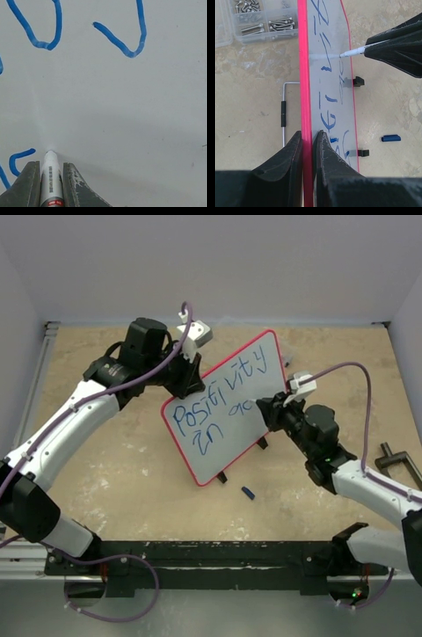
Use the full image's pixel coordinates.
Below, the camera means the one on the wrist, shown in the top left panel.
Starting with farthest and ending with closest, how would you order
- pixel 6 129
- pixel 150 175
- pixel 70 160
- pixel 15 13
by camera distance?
pixel 150 175
pixel 70 160
pixel 6 129
pixel 15 13

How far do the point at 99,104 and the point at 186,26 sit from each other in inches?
2.40

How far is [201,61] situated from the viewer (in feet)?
0.59

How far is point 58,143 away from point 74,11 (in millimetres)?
74

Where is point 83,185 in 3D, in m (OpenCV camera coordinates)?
(-0.008, 0.030, 0.109)

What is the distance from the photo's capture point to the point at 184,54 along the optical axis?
17.4 cm

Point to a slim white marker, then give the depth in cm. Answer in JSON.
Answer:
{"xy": [52, 191], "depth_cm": 10.0}

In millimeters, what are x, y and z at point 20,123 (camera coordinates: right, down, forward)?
(-46, 11, 163)

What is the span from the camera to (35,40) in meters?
0.15

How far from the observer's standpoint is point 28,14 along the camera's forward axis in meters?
0.14

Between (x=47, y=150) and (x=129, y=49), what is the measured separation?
7.3 centimetres

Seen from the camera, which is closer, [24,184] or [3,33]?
[24,184]

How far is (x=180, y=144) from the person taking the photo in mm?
199

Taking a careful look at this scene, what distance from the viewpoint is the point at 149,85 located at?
176mm

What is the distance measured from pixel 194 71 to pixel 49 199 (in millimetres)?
120

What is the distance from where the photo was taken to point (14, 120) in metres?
0.16

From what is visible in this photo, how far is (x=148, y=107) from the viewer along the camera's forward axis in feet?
0.60
